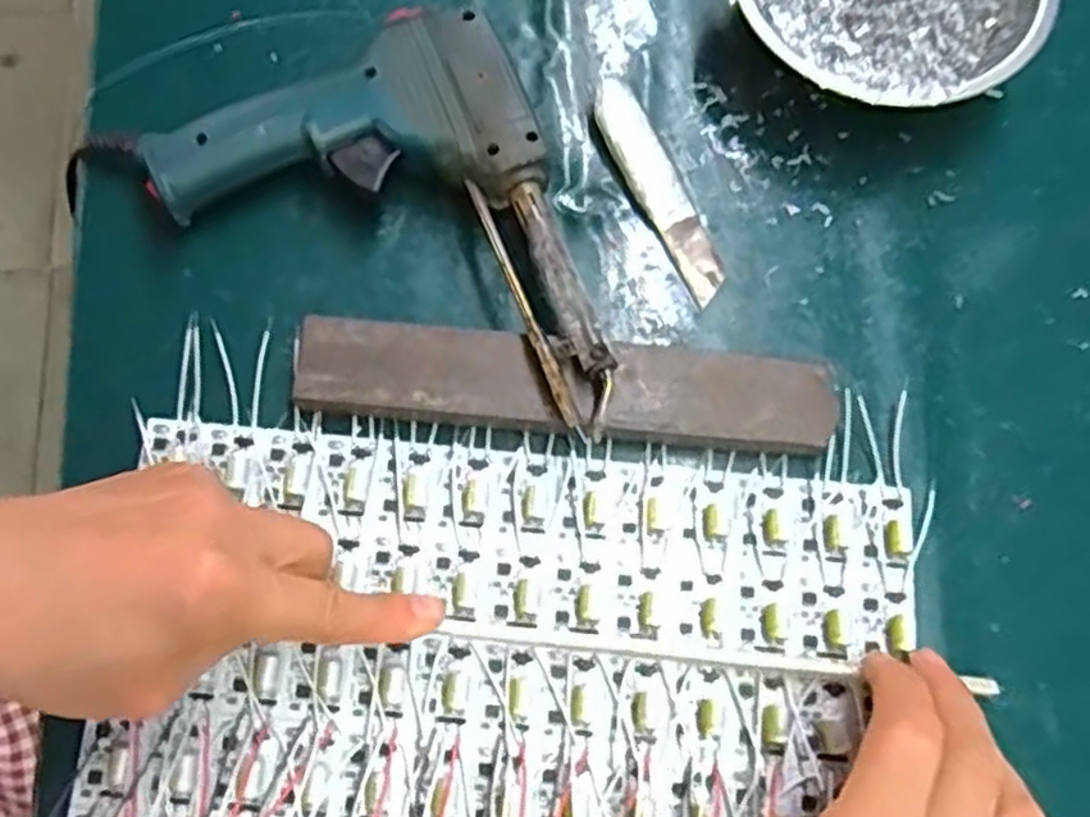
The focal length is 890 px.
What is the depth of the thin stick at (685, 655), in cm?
31.6
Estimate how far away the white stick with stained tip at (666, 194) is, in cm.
36.1
